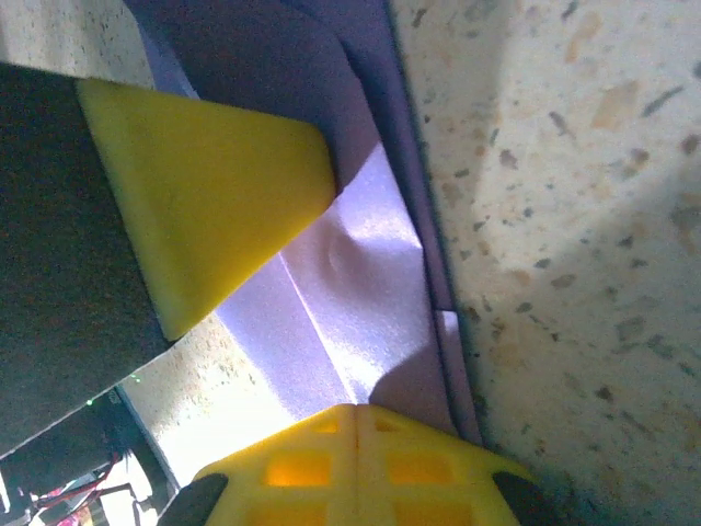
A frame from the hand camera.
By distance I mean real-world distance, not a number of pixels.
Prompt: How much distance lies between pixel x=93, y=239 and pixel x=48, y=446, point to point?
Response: The distance is about 334 millimeters.

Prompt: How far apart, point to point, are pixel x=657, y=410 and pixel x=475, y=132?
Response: It's about 41 millimeters.

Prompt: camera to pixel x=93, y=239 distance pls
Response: About 53 millimeters.

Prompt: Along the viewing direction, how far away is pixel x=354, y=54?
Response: Depth: 68 millimeters.

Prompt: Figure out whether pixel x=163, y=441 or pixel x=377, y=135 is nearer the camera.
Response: That's pixel x=377, y=135.

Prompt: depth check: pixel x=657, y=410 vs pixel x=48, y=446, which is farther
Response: I'd go with pixel x=48, y=446.

